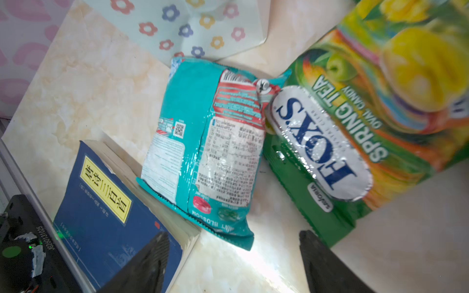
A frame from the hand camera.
1. Going by the photo, to move the dark-blue book at 101,203 to where the teal packet at 207,141 is, would you go right or left?
right
2. When the dark-blue book at 101,203 is moved to the teal packet at 207,141, is the motion up or down in the image?
up
3. To reach where the dark-blue book at 101,203 sits, must the teal packet at 207,141 move closer to the camera or farther from the camera?
farther
